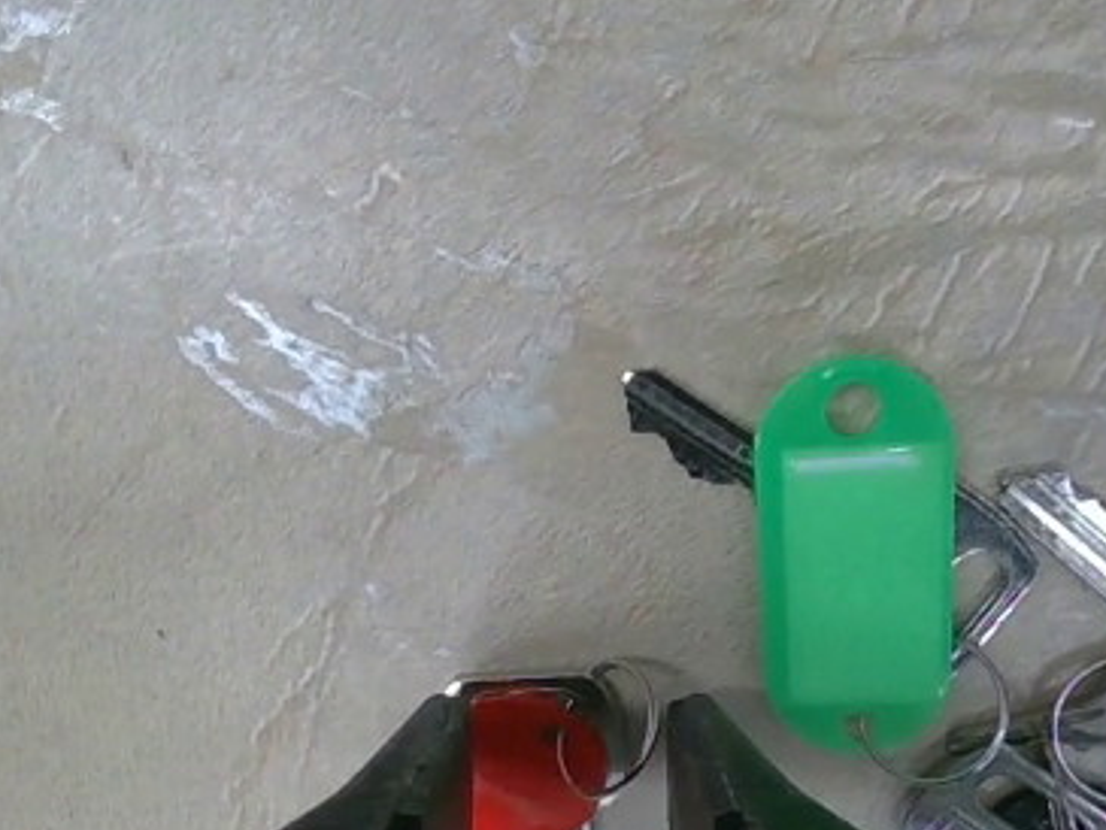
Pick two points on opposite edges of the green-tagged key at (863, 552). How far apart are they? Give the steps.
Real size ≈ 2.1 cm
Opposite edges: (762, 552), (952, 552)
Size in pixels = 952 − 762 = 190 px
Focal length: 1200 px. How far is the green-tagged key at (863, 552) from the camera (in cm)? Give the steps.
Depth = focal length × real size / size in pixels = 1200 × 2.1 / 190 = 13.3 cm
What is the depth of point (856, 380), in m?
0.131
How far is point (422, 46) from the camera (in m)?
0.126
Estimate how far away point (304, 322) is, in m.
0.140
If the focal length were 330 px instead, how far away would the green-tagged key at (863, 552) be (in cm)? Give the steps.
Depth = focal length × real size / size in pixels = 330 × 2.1 / 190 = 3.6 cm
